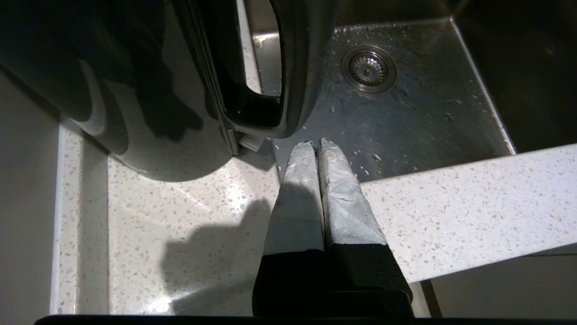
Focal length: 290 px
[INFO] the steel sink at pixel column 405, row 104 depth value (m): 0.597
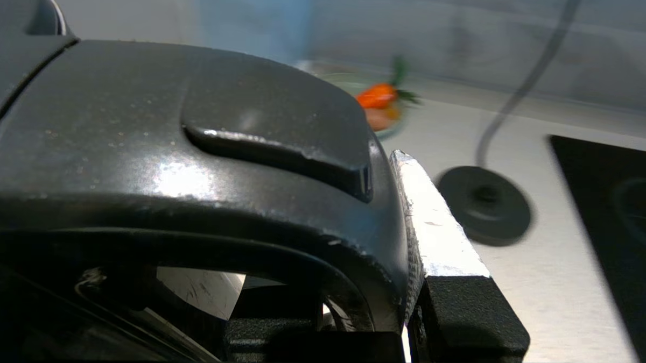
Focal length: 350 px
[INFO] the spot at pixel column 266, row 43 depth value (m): 0.522
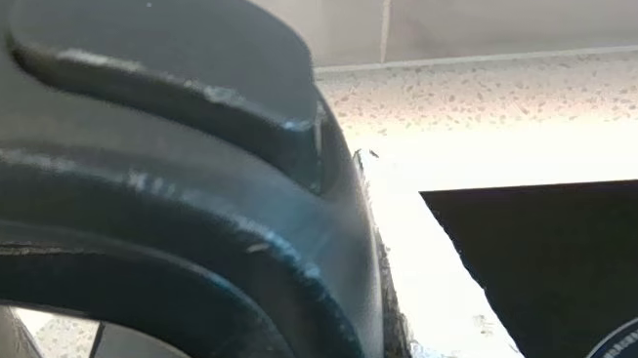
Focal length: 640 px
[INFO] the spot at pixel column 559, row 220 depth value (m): 0.378
